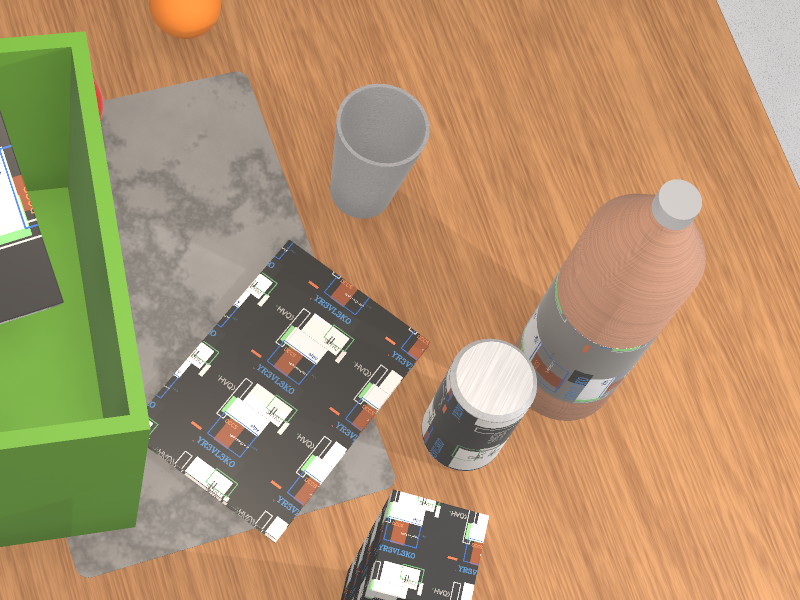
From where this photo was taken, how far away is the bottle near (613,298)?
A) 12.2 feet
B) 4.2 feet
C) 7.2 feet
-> B
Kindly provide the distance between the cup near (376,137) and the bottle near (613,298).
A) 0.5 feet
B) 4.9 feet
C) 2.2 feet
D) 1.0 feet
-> D
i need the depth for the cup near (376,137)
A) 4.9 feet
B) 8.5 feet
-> A
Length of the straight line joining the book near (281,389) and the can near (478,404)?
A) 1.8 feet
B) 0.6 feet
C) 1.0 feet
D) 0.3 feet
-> B
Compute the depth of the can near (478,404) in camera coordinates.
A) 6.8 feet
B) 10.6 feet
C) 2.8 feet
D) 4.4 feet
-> D
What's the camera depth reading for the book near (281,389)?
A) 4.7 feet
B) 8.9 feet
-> A
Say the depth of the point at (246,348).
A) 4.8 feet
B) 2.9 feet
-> A
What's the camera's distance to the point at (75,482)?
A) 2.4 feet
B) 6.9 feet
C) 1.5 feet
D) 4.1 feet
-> D
